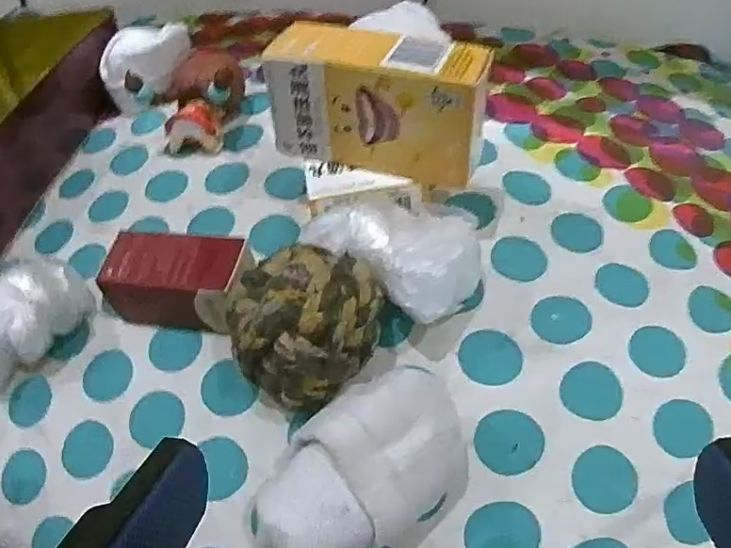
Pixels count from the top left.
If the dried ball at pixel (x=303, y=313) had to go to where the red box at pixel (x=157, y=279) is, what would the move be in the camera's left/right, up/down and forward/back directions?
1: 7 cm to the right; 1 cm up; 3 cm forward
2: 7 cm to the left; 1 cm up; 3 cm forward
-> 2: 7 cm to the left; 1 cm up; 3 cm forward
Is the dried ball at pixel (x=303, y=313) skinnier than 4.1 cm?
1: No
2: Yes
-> 1: No
